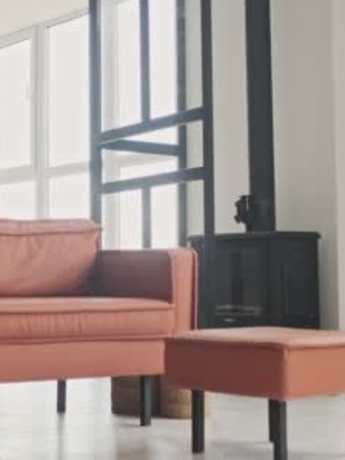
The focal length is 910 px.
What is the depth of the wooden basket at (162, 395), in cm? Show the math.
Edge pixels: (110, 397), (190, 397)
Actual span ≈ 30.3 cm
Span in pixels = 190 − 110 = 80 px
Depth = focal length × actual span / span in pixels = 910 × 30.3 / 80 = 344.7 cm
